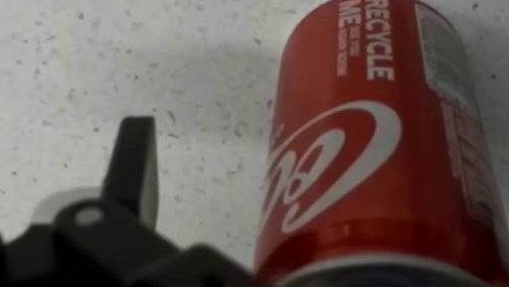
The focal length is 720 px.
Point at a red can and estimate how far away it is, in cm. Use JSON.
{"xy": [381, 216], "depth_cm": 14.0}
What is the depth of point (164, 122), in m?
0.257
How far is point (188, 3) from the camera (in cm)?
22.9
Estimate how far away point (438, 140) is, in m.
0.160
